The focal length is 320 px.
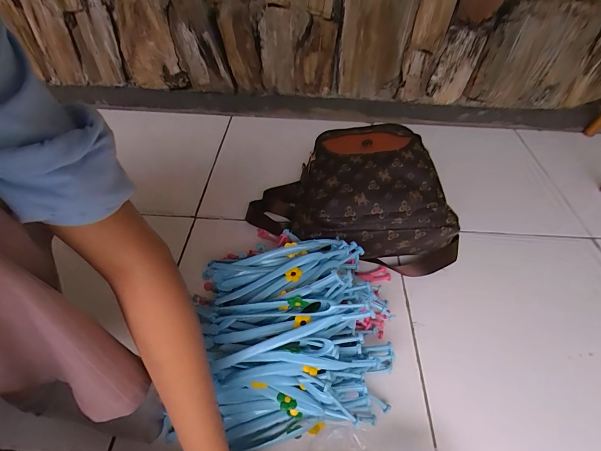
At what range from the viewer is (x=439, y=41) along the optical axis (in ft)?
2.37

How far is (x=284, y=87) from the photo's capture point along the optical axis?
0.84 m

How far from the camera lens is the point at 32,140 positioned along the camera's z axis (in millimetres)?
182

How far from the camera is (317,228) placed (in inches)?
20.44

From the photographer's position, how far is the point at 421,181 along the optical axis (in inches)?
19.91

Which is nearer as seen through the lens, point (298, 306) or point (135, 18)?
point (298, 306)

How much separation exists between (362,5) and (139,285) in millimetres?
707

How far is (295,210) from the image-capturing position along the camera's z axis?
62.6 centimetres

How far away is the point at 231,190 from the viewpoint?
785mm

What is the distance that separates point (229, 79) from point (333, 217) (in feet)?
1.72

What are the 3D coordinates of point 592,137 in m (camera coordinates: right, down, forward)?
(0.780, -0.236, 0.861)

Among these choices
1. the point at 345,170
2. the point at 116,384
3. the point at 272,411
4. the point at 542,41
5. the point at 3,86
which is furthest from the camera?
the point at 542,41

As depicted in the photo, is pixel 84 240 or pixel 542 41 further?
pixel 542 41

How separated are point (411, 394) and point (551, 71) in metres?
0.82

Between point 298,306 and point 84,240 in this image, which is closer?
point 84,240

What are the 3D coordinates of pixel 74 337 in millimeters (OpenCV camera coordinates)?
(-156, 78, 223)

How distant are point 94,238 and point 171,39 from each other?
2.335 feet

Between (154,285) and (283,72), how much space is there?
707 millimetres

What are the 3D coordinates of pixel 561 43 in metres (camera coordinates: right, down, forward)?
(0.585, -0.407, 0.721)

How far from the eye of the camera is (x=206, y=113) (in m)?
0.88

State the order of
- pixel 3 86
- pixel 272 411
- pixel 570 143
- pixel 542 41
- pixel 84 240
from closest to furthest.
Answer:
1. pixel 3 86
2. pixel 84 240
3. pixel 272 411
4. pixel 542 41
5. pixel 570 143

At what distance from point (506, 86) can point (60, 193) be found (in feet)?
3.13

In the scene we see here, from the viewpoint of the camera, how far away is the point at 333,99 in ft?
2.78
